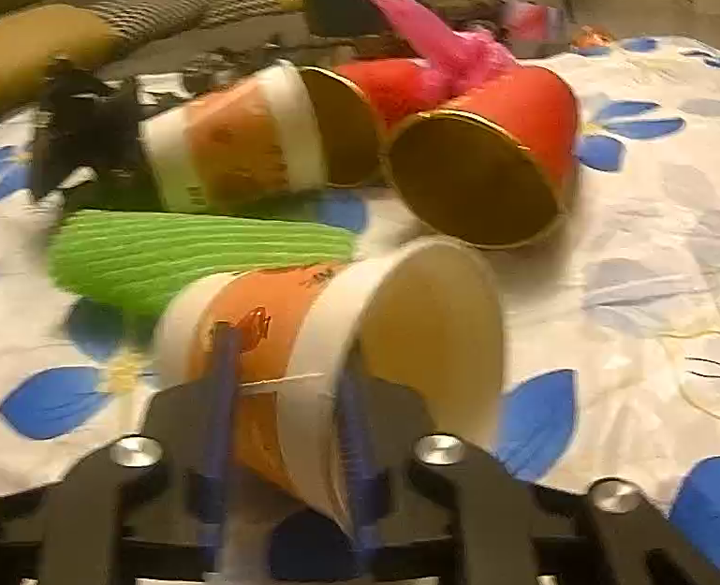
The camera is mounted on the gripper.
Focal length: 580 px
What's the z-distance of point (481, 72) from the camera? around 289 mm
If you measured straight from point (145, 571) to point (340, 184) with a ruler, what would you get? around 249 mm
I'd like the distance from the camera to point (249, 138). around 261 mm
